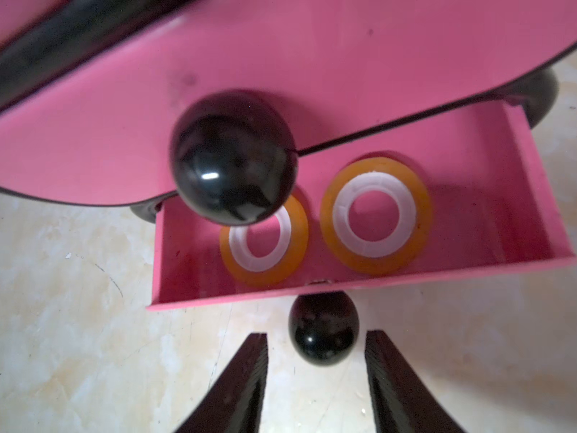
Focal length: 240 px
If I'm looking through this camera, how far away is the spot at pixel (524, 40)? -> around 5.6cm
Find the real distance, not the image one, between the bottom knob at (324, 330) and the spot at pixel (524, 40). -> around 11.0cm
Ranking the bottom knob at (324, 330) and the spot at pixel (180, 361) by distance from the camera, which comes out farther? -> the spot at pixel (180, 361)
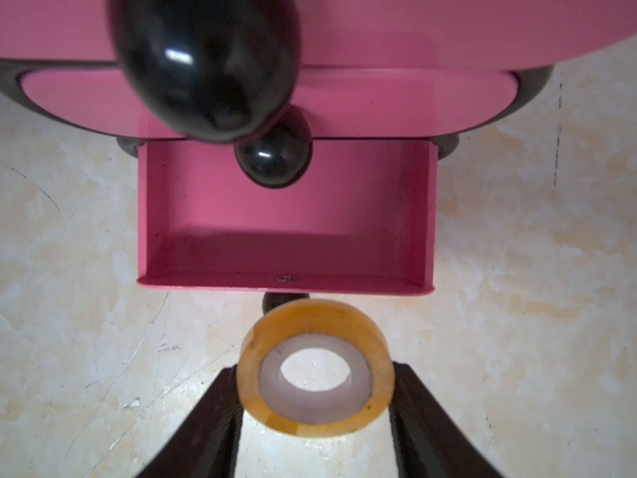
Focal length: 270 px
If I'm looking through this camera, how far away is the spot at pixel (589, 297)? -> around 20.7cm
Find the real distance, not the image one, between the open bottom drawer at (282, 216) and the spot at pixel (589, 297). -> around 23.5cm
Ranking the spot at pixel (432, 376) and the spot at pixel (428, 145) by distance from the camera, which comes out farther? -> the spot at pixel (432, 376)
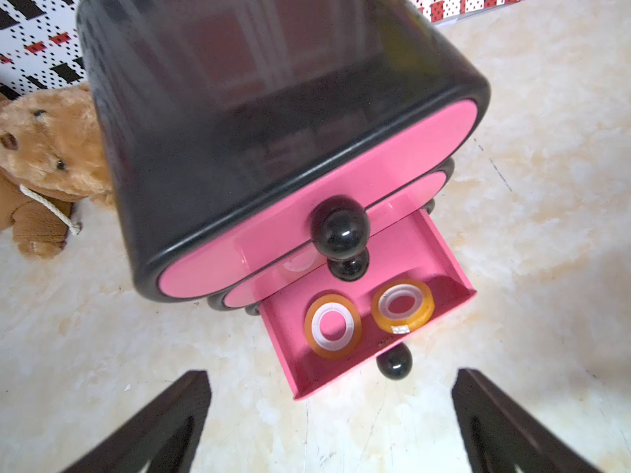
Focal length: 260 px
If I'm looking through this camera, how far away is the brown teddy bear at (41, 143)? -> around 27.6cm
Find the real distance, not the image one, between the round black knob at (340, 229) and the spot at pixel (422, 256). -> around 15.7cm
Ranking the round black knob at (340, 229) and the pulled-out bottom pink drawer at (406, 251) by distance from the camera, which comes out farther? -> the pulled-out bottom pink drawer
